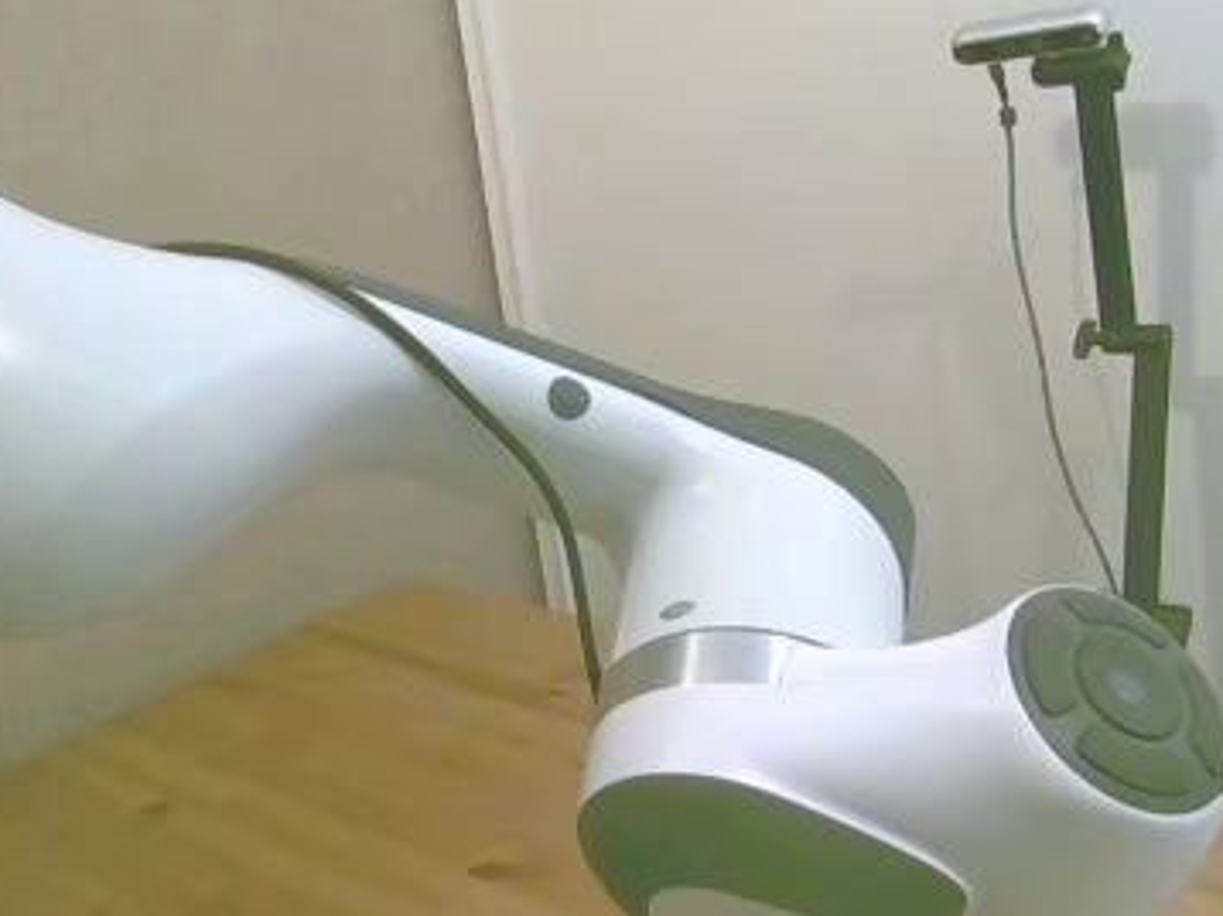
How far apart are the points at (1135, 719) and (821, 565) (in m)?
0.100
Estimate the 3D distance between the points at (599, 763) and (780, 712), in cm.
5.6
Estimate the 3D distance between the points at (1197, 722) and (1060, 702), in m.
0.041
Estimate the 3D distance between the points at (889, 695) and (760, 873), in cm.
5.8
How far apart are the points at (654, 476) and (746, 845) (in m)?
0.130
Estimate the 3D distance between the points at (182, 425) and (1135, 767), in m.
0.252
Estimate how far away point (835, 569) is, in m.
0.410
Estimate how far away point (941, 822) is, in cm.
35.4
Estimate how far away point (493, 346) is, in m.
0.421
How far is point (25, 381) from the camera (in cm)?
30.8
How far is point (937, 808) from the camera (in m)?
0.353
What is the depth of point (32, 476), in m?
0.308
